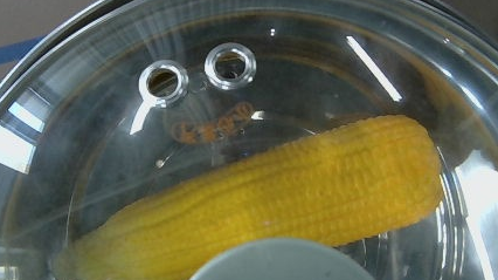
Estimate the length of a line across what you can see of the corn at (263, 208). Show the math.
Actual span ≈ 16.9 cm
Opposite edges: (54, 272), (438, 156)
Apparent span = √((438 − 54)² + (272 − 156)²) = 401 px
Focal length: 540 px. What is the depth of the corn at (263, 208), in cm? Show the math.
Depth = focal length × actual span / apparent span = 540 × 16.9 / 401 = 22.8 cm
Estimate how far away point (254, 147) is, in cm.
25.7
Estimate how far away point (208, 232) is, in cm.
22.5
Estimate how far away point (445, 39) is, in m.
0.186
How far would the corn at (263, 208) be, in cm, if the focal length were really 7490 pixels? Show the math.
Depth = focal length × actual span / apparent span = 7490 × 16.9 / 401 = 315.7 cm
